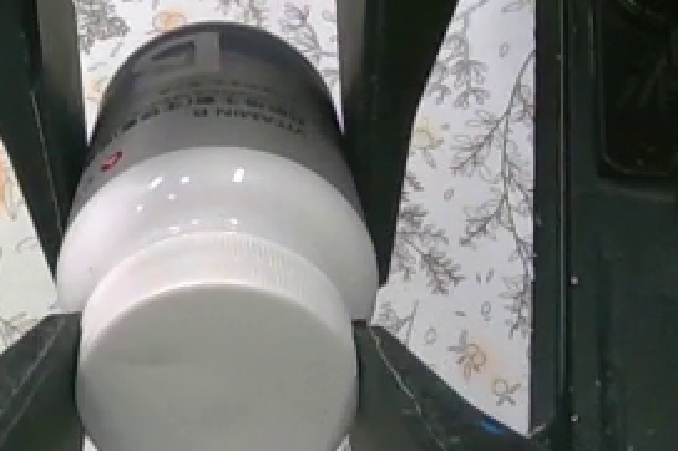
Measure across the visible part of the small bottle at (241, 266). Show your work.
Actual size ≈ 4.7 cm
Edge pixels: (66, 235), (375, 291)
Size in pixels = √((375 - 66)² + (291 - 235)²) = 314 px
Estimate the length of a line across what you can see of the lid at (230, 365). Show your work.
Actual size ≈ 3.6 cm
Edge pixels: (81, 365), (355, 365)
Size in pixels = 355 - 81 = 274 px
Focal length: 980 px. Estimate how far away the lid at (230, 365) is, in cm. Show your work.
Depth = focal length · actual size / size in pixels = 980 · 3.6 / 274 = 12.9 cm
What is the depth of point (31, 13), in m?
0.15
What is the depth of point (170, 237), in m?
0.13
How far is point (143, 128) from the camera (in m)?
0.15
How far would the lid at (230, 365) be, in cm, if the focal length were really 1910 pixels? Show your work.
Depth = focal length · actual size / size in pixels = 1910 · 3.6 / 274 = 25.1 cm
